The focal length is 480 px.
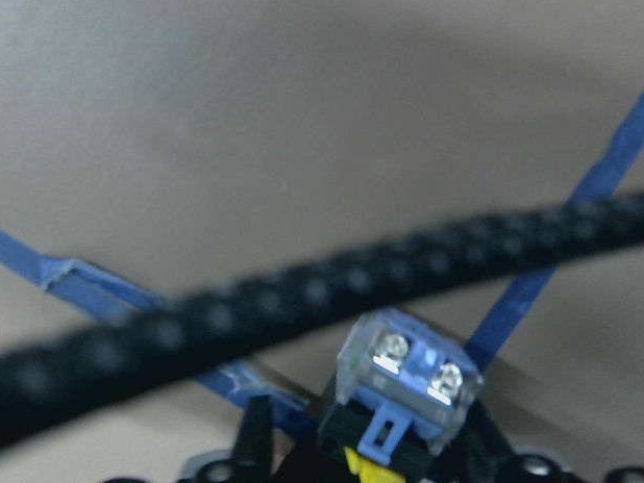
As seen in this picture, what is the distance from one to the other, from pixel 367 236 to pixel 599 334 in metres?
0.081

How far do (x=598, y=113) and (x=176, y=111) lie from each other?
128mm

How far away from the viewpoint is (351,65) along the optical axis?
0.476 ft

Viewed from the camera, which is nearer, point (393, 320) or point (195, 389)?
point (393, 320)

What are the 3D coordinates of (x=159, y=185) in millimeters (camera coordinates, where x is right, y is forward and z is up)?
(-50, 151, 17)

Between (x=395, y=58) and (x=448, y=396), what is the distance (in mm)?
98

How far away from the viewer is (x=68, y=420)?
156mm

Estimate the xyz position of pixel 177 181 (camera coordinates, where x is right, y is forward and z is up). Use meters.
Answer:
(-0.045, 0.150, 0.019)

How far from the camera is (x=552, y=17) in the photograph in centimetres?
14.2

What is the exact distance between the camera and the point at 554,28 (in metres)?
0.143

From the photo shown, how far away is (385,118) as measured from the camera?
0.482ft

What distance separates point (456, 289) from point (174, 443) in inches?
4.20

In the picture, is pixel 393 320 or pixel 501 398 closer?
pixel 393 320

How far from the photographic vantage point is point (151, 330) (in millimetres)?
146

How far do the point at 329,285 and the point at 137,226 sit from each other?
64 mm

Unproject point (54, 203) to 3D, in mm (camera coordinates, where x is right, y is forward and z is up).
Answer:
(-84, 152, 12)

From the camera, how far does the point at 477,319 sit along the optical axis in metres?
0.154

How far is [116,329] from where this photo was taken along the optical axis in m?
0.155

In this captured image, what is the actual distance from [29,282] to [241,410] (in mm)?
80

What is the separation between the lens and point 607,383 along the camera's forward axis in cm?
15.6
